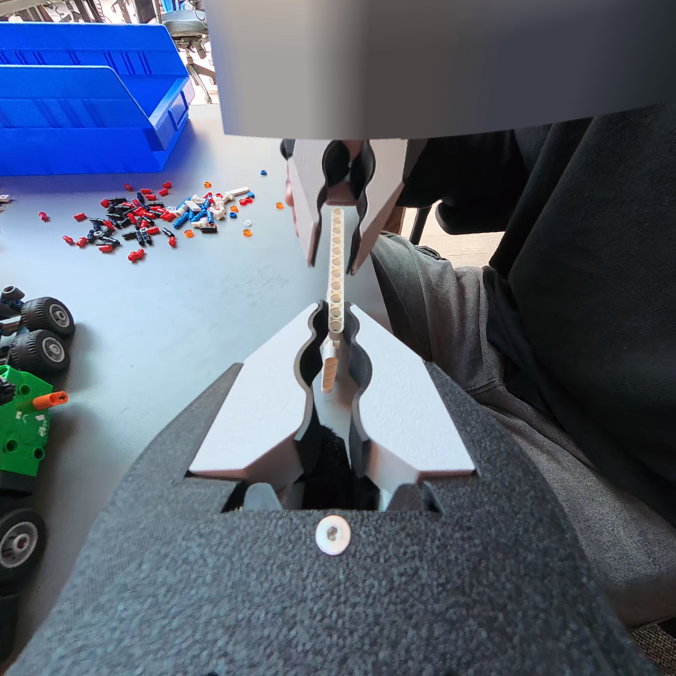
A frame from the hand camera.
Determine the distance from the long white holed beam seen at (336,267) to the spot at pixel (482,157). I need it in millimetres. Format: JSON Answer: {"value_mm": 257}
Determine the distance from the blue bins seen at (84,102) to the spot at pixel (614,538). I need it in millimetres. Format: JSON Answer: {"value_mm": 654}
Determine the distance from the spot at pixel (26,192) to the spot at pixel (389,167). I need it in millimetres. Format: JSON Answer: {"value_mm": 428}
Determine the distance from the spot at pixel (618,505) to the spot at pixel (44,145). I need it in millimetres. Format: JSON Answer: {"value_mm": 699}
Of the blue bins seen at (84,102) and the long white holed beam seen at (336,267), which one is farther from the camera? Format: JSON Answer: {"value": "blue bins"}
As seen in the photo, which lies farther from the camera: the spot at pixel (614,538) or the spot at pixel (389,167)? Format: JSON Answer: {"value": "spot at pixel (614,538)"}
How much further from the camera does the spot at pixel (111,51) appear to be than the spot at pixel (618,505) in millimetres? Format: JSON Answer: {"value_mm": 144}
